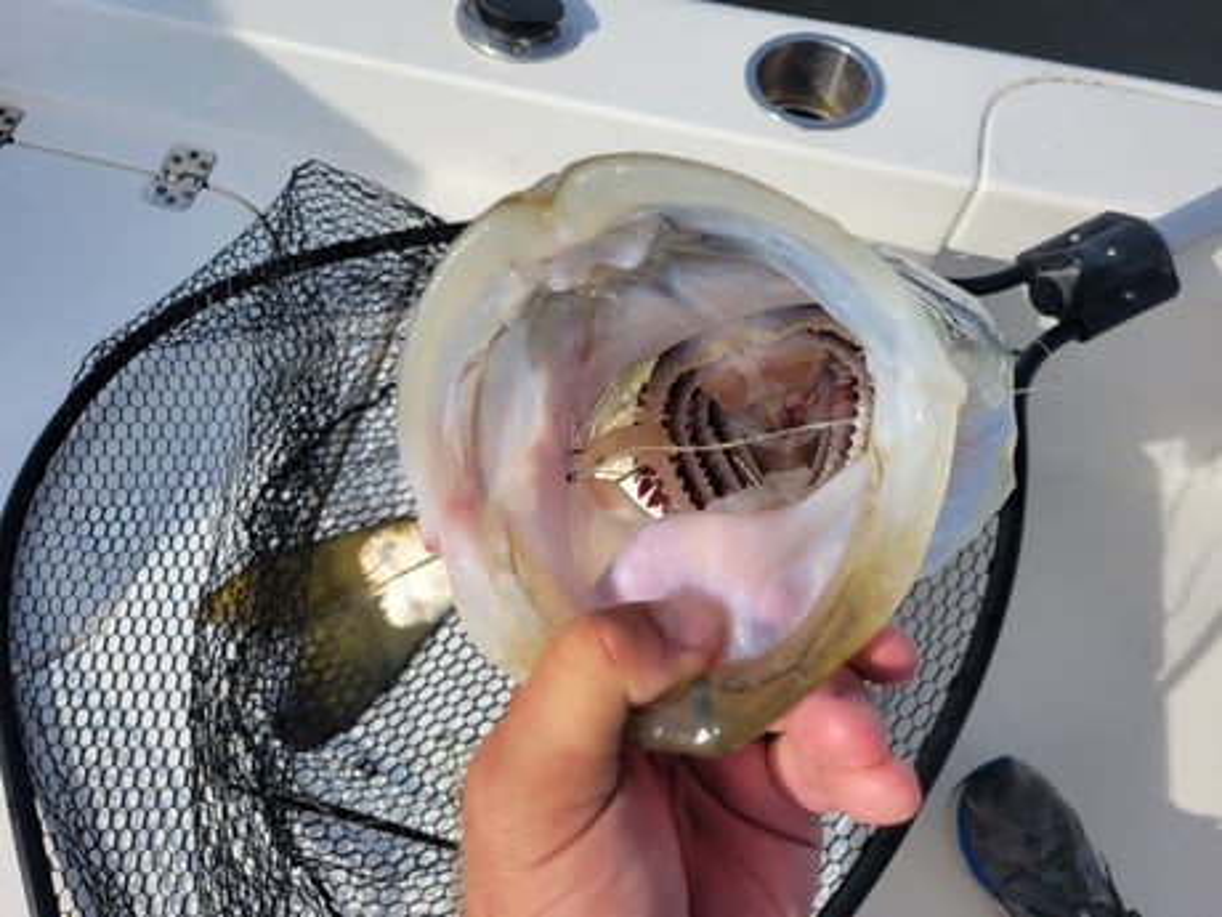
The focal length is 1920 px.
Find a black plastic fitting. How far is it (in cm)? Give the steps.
Position in the image: (1101, 272)
Edge pixels: (1029, 285), (1172, 259)
Apparent size = sqrt((1172 - 1029)^2 + (285 - 259)^2) = 145 px
Actual size ≈ 9.2 cm
Depth = focal length * actual size / apparent size = 1920 * 9.2 / 145 = 121.8 cm
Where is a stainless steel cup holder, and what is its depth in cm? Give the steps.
Position in the image: (814, 81)
Edge pixels: (747, 70), (880, 91)
Apparent size = sqrt((880 - 747)^2 + (91 - 70)^2) = 135 px
Actual size ≈ 9.6 cm
Depth = focal length * actual size / apparent size = 1920 * 9.6 / 135 = 136.5 cm
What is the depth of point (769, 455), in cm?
103.9
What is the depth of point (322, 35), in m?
1.368
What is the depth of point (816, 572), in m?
0.884
